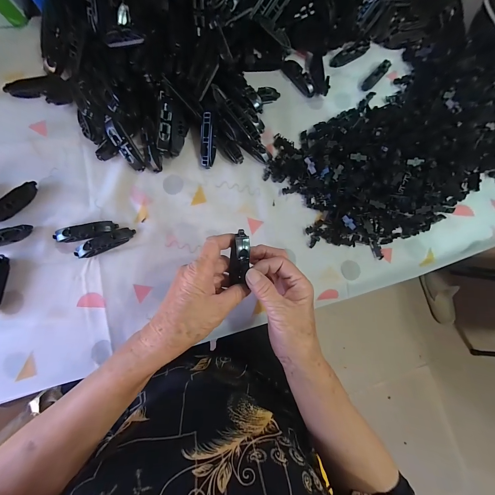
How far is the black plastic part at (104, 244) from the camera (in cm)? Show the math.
Edges: (74, 255), (135, 230)
True span ≈ 9.2 cm
Span in pixels = √((135 − 74)² + (255 − 230)²) = 66 px
Focal length ≈ 240 px
Depth = focal length × true span / span in pixels = 240 × 9.2 / 66 = 33.5 cm
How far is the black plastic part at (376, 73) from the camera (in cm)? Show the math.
Edges: (389, 60), (362, 90)
True span ≈ 7.5 cm
Span in pixels = √((389 − 362)² + (90 − 60)²) = 40 px
Depth = focal length × true span / span in pixels = 240 × 7.5 / 40 = 45.0 cm
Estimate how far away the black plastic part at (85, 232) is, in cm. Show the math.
Edges: (53, 237), (118, 225)
True span ≈ 9.5 cm
Span in pixels = √((118 − 53)² + (237 − 225)²) = 66 px
Depth = focal length × true span / span in pixels = 240 × 9.5 / 66 = 34.5 cm
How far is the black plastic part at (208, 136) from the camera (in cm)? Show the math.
Edges: (209, 111), (207, 168)
True span ≈ 8.9 cm
Span in pixels = √((209 − 207)² + (168 − 111)²) = 57 px
Depth = focal length × true span / span in pixels = 240 × 8.9 / 57 = 37.5 cm
